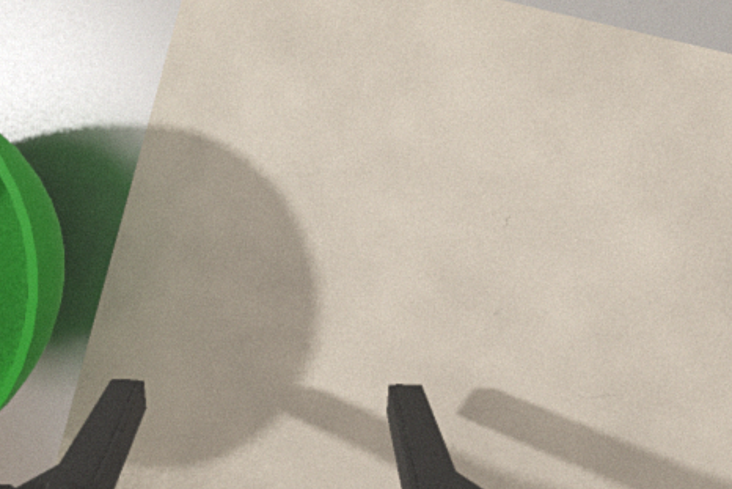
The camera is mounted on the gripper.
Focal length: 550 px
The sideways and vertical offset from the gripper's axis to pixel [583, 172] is 9.3 centimeters right and 6.2 centimeters up.
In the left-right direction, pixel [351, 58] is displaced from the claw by 2.6 centimeters right.
